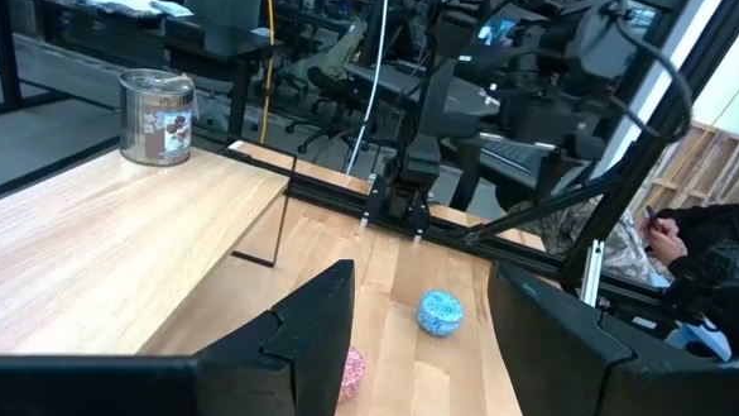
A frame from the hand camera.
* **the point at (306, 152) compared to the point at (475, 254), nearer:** the point at (475, 254)
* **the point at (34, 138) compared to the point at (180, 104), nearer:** the point at (180, 104)
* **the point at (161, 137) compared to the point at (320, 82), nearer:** the point at (161, 137)
